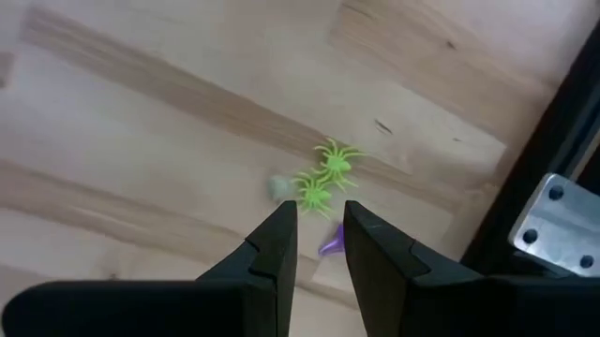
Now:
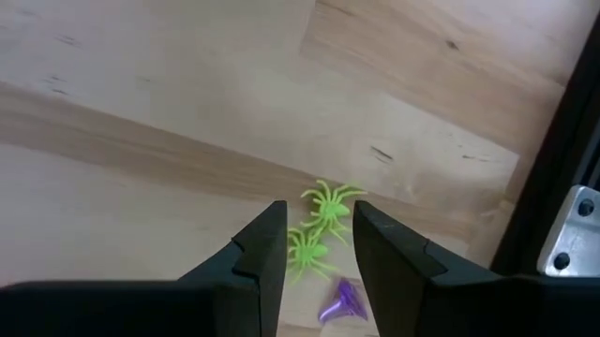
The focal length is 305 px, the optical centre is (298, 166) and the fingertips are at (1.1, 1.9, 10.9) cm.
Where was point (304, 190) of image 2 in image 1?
[316, 145]
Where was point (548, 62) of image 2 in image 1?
[542, 67]
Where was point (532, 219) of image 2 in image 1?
[512, 200]
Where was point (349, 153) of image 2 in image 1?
[356, 122]
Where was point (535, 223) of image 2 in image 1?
[513, 203]
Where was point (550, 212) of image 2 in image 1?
[527, 194]
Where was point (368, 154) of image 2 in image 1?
[372, 125]
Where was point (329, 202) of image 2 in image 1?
[335, 158]
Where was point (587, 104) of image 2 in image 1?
[572, 105]
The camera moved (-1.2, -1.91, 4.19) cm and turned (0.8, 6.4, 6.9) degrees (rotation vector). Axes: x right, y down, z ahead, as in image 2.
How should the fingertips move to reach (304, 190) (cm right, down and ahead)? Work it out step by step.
Same point in image 1: (316, 145)
Lens distortion: small
Corrected for the turn = (316, 145) rotated by (-0.8, -6.4, -6.9) degrees = (280, 149)
Disparity in y = 149 - 190 = -41 px
Pixels from centre = 149 - 166 = -17 px
Depth = (focal length * move down - pixels from centre * move ahead) / disparity = (305 * (-1.91) - (-17) * 4.19) / (-41) = (-582.55 - (-71.23)) / (-41) = -511.32 / (-41) = 12.5 cm
Right of the camera = (x - centre x) * depth / focal length = (304 - 298) * 12.5 / 305 = 0.2 cm
Down from the camera = (y - centre y) * depth / focal length = (190 - 166) * 12.5 / 305 = 1.0 cm
From the fingertips = (right, down, depth) - fingertips = (0.2, 1.0, 12.5) - (1.1, 1.9, 10.9) = (-0.9, -0.9, 1.6) cm
Between the fingers? no
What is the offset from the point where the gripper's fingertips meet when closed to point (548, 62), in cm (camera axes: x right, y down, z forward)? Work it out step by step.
Same point in image 1: (542, 67)
Lens distortion: small
Corrected for the turn = (542, 67) rotated by (-0.8, -6.4, -6.9) degrees = (478, 54)
Disparity in x = 478 - 548 = -70 px
Pixels from centre = 478 - 298 = 180 px
Depth = (focal length * move right - pixels from centre * move ahead) / disparity = (305 * (-1.2) - 180 * 4.19) / (-70) = (-366 - 754.2) / (-70) = -1120.2 / (-70) = 16.0 cm
Right of the camera: about 13.3 cm
Down from the camera: about -5.6 cm
From the fingertips = (right, down, depth) - fingertips = (13.3, -5.6, 16.0) - (1.1, 1.9, 10.9) = (12.2, -7.5, 5.1) cm
Between the fingers? no
